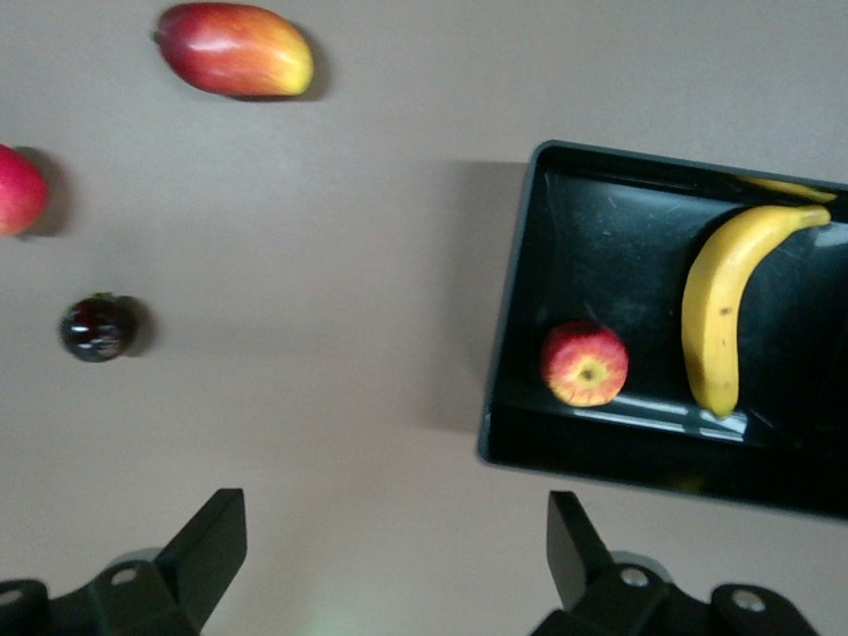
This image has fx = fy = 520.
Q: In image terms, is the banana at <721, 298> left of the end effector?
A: no
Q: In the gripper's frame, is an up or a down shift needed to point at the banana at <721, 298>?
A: up
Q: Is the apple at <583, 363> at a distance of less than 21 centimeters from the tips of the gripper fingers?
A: no
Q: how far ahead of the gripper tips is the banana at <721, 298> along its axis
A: about 25.2 centimeters
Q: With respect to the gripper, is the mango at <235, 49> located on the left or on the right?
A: left
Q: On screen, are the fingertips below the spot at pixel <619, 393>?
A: yes
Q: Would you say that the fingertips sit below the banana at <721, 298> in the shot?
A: yes
